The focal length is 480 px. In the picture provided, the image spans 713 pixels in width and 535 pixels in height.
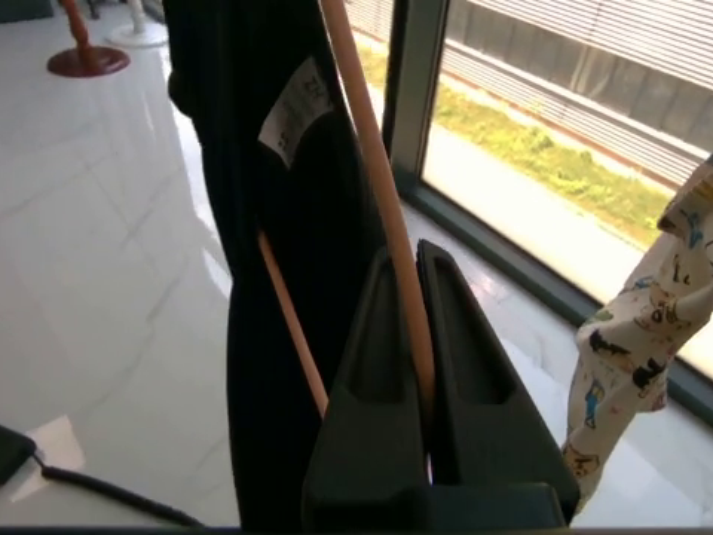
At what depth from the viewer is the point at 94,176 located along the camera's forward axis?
1533 millimetres

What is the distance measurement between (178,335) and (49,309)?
366 mm

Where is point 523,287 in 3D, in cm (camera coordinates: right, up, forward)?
(40.2, -4.8, 115.4)

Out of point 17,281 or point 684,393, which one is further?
point 17,281

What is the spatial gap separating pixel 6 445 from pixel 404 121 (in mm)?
1118

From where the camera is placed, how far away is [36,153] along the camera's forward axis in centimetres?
163.2

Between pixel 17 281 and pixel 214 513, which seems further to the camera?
pixel 17 281

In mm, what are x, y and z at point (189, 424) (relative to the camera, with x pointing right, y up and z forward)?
(-342, -321, 996)

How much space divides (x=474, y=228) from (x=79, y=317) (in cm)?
101.6

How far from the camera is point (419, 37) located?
3.593 ft

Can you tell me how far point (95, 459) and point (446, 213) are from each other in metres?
0.992

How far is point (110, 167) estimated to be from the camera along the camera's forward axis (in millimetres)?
1558

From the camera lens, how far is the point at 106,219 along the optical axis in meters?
1.410

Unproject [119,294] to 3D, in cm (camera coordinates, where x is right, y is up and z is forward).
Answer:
(-59.1, -6.8, 121.7)

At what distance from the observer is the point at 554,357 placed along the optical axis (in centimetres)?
101.1

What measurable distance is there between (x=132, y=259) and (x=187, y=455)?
0.578 metres

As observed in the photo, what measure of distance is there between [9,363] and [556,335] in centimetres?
122.3

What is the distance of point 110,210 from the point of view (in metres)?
1.432

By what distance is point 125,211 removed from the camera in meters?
1.420

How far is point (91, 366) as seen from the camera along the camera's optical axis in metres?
1.091
